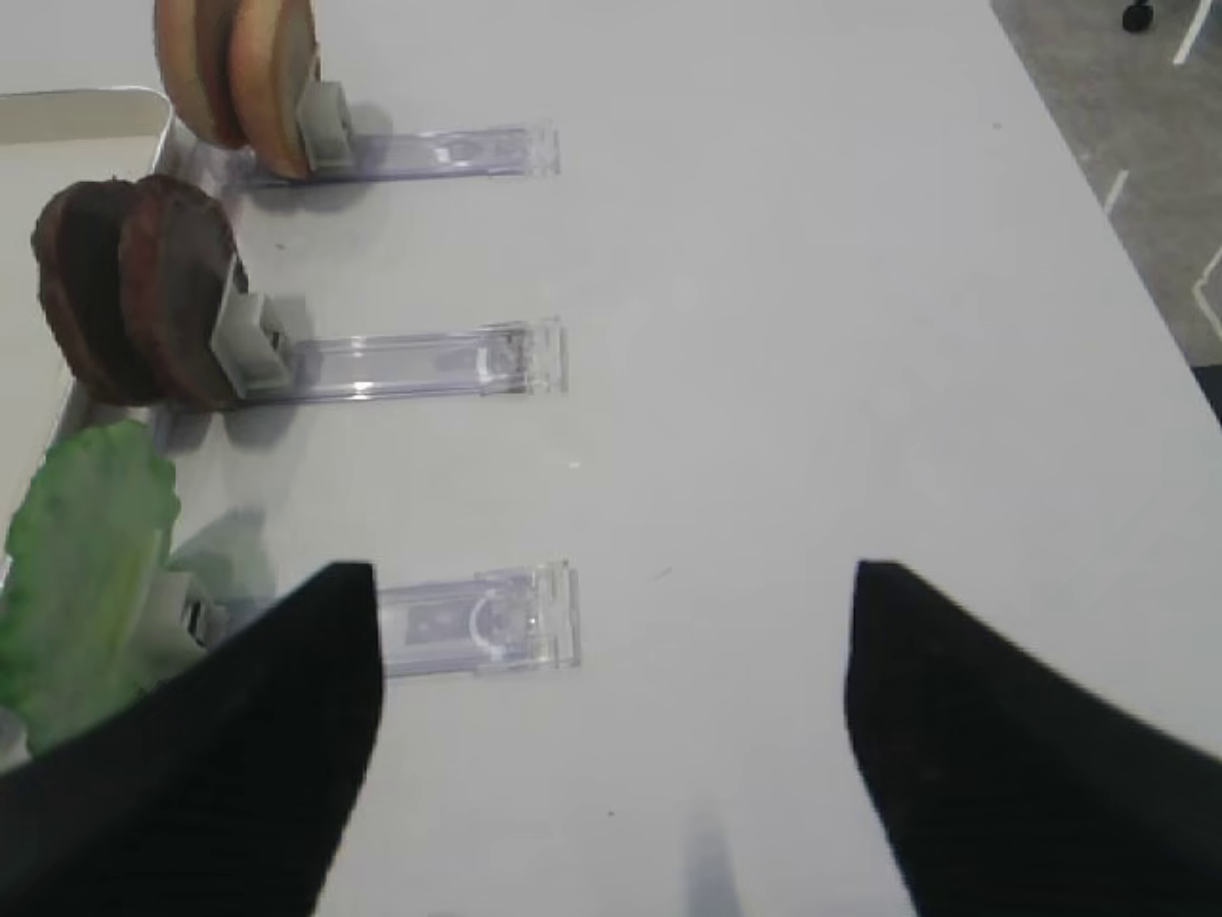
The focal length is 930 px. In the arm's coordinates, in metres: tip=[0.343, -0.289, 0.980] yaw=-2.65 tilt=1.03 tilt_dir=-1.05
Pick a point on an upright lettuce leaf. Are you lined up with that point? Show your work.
Upright lettuce leaf: pixel (86, 575)
Spot straight below the gripper: (635, 915)
Offset right in the image ~ -0.154 m
Offset up in the image ~ 0.072 m
Image right, in the arm's axes = (cos(yaw), sin(yaw)) = (cos(-2.65), sin(-2.65)) = (-0.882, -0.472)
Image up, in the arm's axes = (-sin(yaw), cos(yaw)) = (0.472, -0.882)
Move = offset right * image right + offset up * image up = -0.154 * (-0.882, -0.472) + 0.072 * (0.472, -0.882) = (0.170, 0.009) m
New position = tip + move = (0.343, -0.289) + (0.170, 0.009) = (0.513, -0.280) m
Distance to move = sqrt(0.170**2 + 0.009**2) = 0.170 m
Lined up (within 0.02 m)? 0.170 >= 0.02, so no
